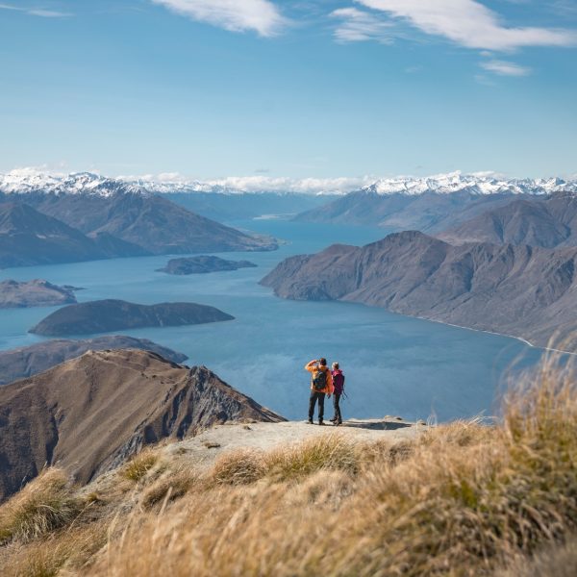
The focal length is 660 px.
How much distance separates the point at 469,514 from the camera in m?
5.84

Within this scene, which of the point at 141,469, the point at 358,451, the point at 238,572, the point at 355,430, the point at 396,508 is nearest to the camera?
the point at 238,572

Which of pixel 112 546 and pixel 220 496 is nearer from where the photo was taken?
pixel 112 546

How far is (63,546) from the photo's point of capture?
880cm

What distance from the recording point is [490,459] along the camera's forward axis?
6527 mm

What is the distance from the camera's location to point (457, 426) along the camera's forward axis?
11289 mm

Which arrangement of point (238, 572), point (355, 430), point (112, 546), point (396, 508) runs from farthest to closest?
point (355, 430) → point (112, 546) → point (396, 508) → point (238, 572)

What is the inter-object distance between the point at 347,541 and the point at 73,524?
22.3ft

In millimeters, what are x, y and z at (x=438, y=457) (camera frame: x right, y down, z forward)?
(1611, 1819, 7113)

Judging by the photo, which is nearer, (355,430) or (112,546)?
(112,546)

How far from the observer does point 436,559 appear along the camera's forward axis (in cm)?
547

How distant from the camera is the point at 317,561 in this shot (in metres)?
5.24

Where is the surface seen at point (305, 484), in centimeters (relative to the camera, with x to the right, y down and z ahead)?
(22, 254, 856)

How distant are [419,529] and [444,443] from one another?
3305 mm

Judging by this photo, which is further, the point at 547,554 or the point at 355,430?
the point at 355,430

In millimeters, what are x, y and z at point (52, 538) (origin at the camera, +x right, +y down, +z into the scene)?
(-3576, 3780, 10000)

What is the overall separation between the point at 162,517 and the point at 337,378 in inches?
590

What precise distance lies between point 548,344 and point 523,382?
737mm

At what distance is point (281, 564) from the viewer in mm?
5117

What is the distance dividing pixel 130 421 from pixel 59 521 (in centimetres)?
7057

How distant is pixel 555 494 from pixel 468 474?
789 mm

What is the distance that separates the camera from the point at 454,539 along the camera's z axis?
577 cm

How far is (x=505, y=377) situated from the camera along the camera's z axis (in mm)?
8297
